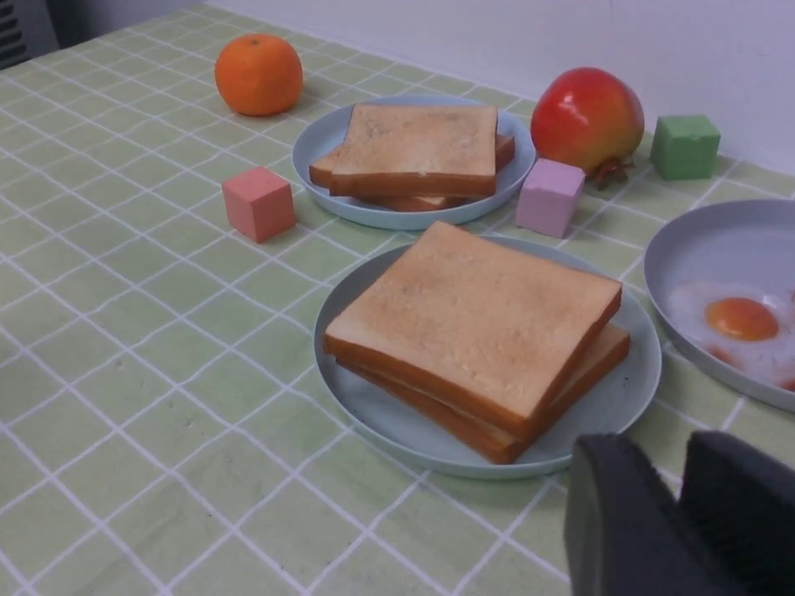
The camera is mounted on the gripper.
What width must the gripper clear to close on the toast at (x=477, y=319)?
About 11.4cm, judging by the image.
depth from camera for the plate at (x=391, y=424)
Roughly 39.6cm.
